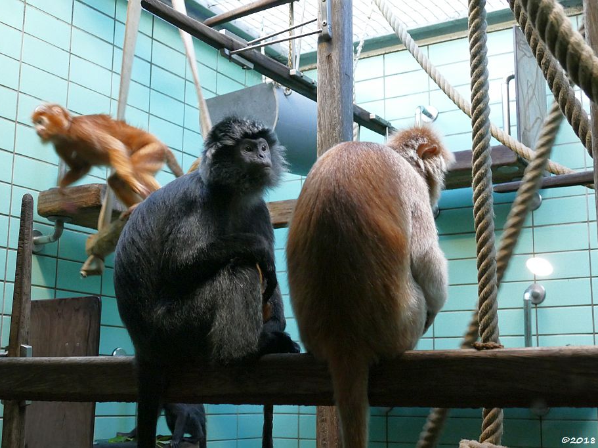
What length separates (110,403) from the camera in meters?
4.71

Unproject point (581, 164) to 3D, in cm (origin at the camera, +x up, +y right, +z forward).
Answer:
(44, 208, 508)

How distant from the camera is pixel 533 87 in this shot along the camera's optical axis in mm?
4582

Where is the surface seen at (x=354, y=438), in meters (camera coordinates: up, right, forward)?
(-0.47, 0.12, 1.52)

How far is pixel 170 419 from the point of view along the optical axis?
4.83m

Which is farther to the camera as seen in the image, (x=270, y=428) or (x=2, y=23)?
(x=2, y=23)

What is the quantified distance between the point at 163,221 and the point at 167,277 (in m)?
0.17

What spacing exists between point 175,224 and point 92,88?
10.4 ft

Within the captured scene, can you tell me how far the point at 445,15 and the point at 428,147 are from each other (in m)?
3.86

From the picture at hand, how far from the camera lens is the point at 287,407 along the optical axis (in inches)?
235

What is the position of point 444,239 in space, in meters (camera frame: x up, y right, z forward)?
(-0.13, 1.15, 5.49)

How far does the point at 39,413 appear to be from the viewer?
3.68 meters

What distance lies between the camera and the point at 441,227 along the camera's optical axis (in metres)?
5.53

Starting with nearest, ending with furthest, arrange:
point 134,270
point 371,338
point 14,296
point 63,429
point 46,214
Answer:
point 371,338
point 134,270
point 14,296
point 63,429
point 46,214

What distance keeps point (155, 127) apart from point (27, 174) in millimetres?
1223

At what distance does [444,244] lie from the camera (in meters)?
5.49

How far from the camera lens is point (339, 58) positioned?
281 cm

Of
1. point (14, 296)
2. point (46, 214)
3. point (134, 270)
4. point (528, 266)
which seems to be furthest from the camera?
point (528, 266)

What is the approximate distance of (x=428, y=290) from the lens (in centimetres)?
191

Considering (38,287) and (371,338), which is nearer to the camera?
(371,338)

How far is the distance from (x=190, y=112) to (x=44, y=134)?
1.79 meters

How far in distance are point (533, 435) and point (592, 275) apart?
1207mm

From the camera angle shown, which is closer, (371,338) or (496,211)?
(371,338)
